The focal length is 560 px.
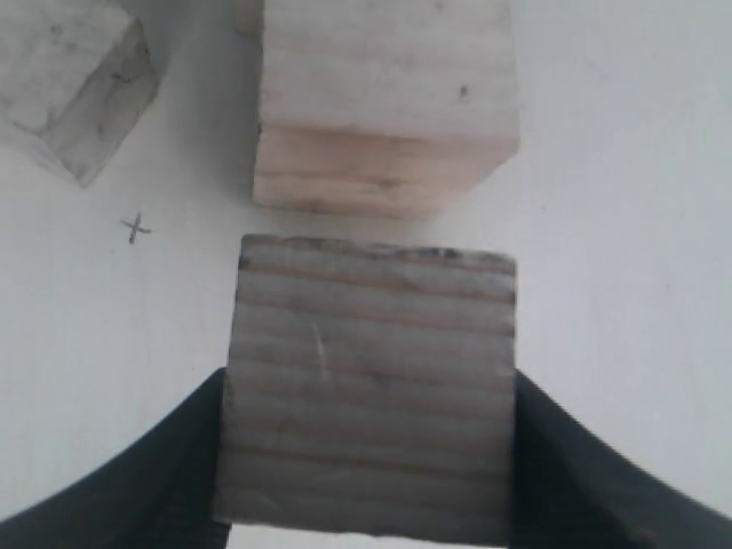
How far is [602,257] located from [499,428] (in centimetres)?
12.6

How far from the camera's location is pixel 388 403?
8.9cm

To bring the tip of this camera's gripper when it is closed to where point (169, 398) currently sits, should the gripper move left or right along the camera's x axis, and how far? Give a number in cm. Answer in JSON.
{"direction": "left", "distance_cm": 5.3}

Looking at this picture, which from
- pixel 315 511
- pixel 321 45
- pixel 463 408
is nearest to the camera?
pixel 315 511

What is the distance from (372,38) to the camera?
0.129 metres

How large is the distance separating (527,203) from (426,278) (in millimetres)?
115

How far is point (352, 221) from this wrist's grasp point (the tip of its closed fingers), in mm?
74

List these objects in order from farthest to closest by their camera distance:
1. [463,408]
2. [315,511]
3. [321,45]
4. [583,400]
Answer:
[583,400]
[321,45]
[463,408]
[315,511]

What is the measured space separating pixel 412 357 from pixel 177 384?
0.305 ft

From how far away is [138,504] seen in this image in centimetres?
6.7

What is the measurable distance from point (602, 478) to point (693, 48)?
0.215 metres

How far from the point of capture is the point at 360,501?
0.076 metres

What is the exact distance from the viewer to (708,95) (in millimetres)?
223

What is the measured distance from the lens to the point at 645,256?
200 millimetres

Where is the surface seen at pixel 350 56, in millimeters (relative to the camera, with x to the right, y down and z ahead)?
(-3, -44, 127)

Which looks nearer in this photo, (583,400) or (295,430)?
(295,430)

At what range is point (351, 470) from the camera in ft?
0.272

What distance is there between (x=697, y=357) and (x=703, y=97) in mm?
102

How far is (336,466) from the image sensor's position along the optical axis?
83mm

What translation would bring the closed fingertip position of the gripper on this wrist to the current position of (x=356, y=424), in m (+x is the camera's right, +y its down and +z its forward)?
(-0.001, -0.005, -0.032)

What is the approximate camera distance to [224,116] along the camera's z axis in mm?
180

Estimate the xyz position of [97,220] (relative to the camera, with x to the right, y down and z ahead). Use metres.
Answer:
(-0.077, -0.009, 0.165)

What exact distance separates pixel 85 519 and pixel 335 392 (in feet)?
0.123

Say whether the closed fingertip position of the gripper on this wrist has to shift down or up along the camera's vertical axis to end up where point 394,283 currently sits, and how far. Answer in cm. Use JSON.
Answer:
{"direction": "up", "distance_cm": 2.7}

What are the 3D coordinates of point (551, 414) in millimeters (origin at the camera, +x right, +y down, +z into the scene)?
(30, 26, 91)

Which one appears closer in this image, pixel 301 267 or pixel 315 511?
pixel 315 511

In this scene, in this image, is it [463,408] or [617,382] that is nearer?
[463,408]
